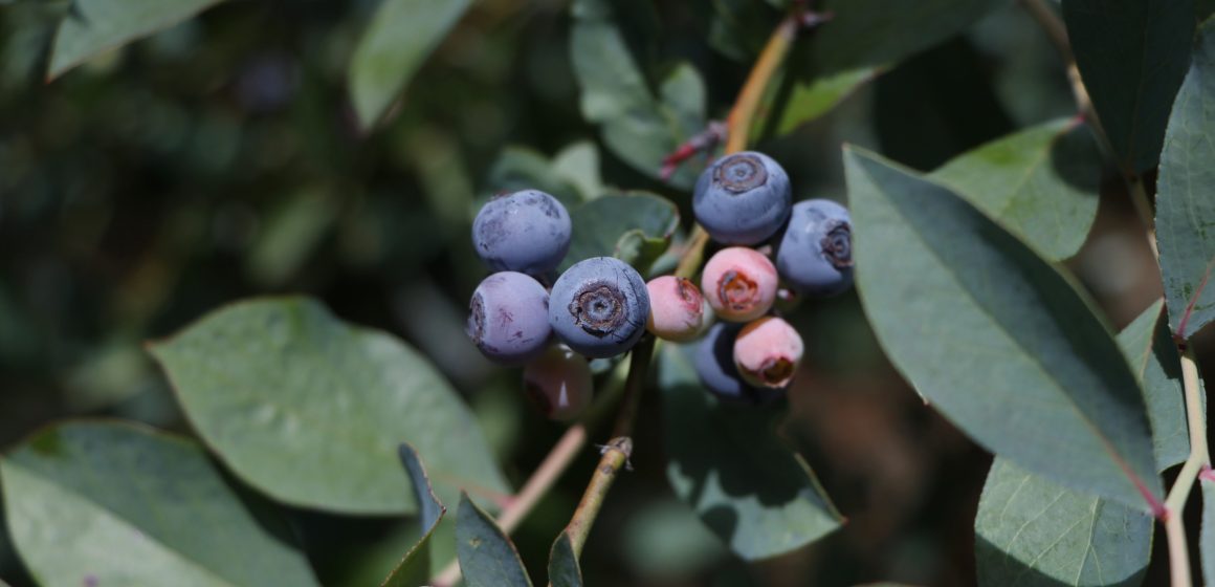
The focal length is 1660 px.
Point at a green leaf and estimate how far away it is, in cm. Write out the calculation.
Position in the image: (995, 334)
Opposite edges: (844, 154), (1146, 504)
Size in the image = √((1146 − 844)² + (504 − 154)²) = 462 px
Physical size ≈ 5.5 cm
Depth = focal length × physical size ÷ size in the image = 1660 × 5.5 ÷ 462 = 19.8 cm
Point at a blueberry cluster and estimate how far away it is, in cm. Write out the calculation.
Position in the image: (661, 302)
Opposite edges: (468, 320), (851, 258)
Size in the image = √((851 − 468)² + (320 − 258)²) = 388 px
Physical size ≈ 5.5 cm
Depth = focal length × physical size ÷ size in the image = 1660 × 5.5 ÷ 388 = 23.5 cm
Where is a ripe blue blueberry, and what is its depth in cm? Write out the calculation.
Position in the image: (599, 306)
Opposite edges: (560, 338), (639, 274)
Size in the image = √((639 − 560)² + (338 − 274)²) = 102 px
Physical size ≈ 1.3 cm
Depth = focal length × physical size ÷ size in the image = 1660 × 1.3 ÷ 102 = 21.2 cm
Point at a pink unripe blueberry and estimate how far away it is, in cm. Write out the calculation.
Position in the image: (559, 383)
Opposite edges: (548, 348), (571, 418)
Size in the image = √((571 − 548)² + (418 − 348)²) = 74 px
Physical size ≈ 1.1 cm
Depth = focal length × physical size ÷ size in the image = 1660 × 1.1 ÷ 74 = 24.7 cm
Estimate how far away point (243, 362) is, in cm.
29.4
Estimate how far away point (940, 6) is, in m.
0.278
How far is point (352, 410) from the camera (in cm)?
30.3
